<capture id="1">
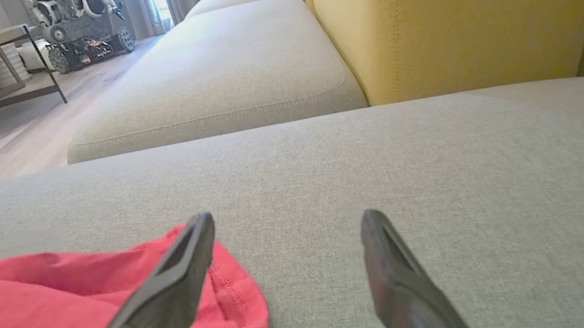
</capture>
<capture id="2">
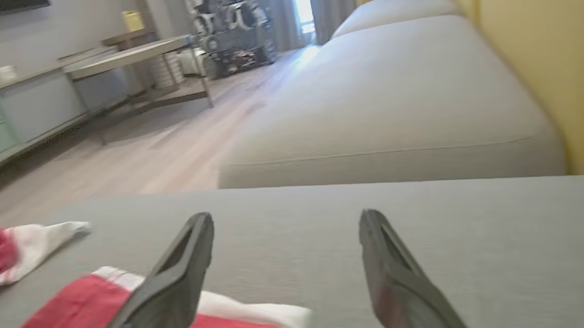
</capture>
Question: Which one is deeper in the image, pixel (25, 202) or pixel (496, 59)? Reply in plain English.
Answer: Between pixel (496, 59) and pixel (25, 202), the greater distance from the camera belongs to pixel (25, 202).

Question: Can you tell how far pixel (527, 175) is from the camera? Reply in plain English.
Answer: In camera coordinates, pixel (527, 175) has a depth of 0.516 m.

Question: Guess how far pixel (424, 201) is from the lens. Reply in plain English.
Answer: From the viewpoint of this photo, pixel (424, 201) is 0.351 m away.

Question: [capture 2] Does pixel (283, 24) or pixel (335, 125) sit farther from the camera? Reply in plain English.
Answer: Of pixel (283, 24) and pixel (335, 125), the one with the larger depth is pixel (283, 24).

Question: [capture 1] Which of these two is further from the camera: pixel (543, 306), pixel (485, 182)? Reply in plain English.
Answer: When pixel (543, 306) and pixel (485, 182) are compared by camera distance, the farther is pixel (485, 182).

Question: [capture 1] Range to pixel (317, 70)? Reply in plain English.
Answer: From the lens, pixel (317, 70) is about 0.694 m away.

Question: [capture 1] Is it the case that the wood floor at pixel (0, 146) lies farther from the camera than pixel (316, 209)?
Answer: yes

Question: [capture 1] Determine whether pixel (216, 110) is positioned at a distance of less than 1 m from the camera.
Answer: yes

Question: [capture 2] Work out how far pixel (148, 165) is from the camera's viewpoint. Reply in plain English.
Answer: The distance from the camera to pixel (148, 165) is 1.738 m.

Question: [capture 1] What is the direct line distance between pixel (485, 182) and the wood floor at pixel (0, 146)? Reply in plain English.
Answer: The distance of pixel (485, 182) from the wood floor at pixel (0, 146) is about 2.194 m.

